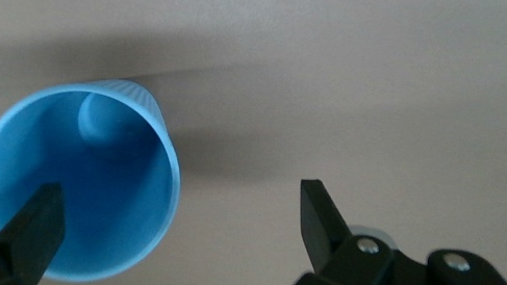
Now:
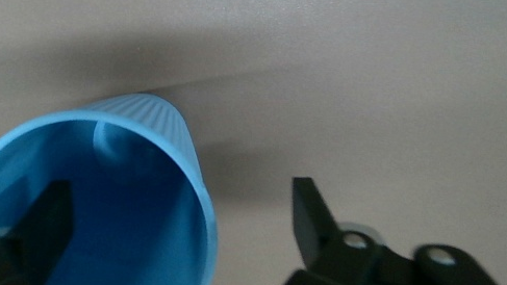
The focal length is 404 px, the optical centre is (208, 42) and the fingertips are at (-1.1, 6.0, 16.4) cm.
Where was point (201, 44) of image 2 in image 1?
[175, 41]
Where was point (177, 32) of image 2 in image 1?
[156, 30]
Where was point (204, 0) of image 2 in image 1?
[180, 4]
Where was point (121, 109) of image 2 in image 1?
[110, 87]
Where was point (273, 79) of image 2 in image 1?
[234, 74]
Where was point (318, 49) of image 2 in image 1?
[272, 51]
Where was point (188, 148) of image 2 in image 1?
[164, 126]
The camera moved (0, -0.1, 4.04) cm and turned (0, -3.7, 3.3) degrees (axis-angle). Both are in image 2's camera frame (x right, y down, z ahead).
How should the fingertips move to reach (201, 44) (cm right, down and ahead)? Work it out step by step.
In image 1: (175, 41)
Lens distortion: small
Corrected for the turn = (175, 41) rotated by (0, 3.7, -3.3) degrees = (201, 42)
Shift in y = 42 - 44 = -2 px, too small to triangulate
Estimated depth ≈ 21.9 cm
Right of the camera = (x - centre x) * depth / focal length = (201 - 208) * 21.9 / 404 = -0.4 cm
Down from the camera = (y - centre y) * depth / focal length = (44 - 42) * 21.9 / 404 = 0.1 cm
Offset = (right, down, depth) - fingertips = (-0.4, 0.1, 21.9) - (-1.1, 6.0, 16.4) = (0.7, -5.9, 5.5) cm
If I closed now, would that point be between the fingertips? no
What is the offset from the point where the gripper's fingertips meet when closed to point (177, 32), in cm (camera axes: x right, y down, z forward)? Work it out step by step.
In image 1: (156, 30)
Lens distortion: small
Corrected for the turn = (156, 30) rotated by (0, 3.7, -3.3) degrees = (182, 32)
Shift in x = 182 - 177 = 5 px, too small to triangulate
Estimated depth ≈ 21.8 cm
Right of the camera = (x - centre x) * depth / focal length = (177 - 208) * 21.8 / 404 = -1.7 cm
Down from the camera = (y - centre y) * depth / focal length = (32 - 42) * 21.8 / 404 = -0.5 cm
Offset = (right, down, depth) - fingertips = (-1.7, -0.5, 21.8) - (-1.1, 6.0, 16.4) = (-0.6, -6.5, 5.4) cm
If I closed now, would that point be between the fingertips? no
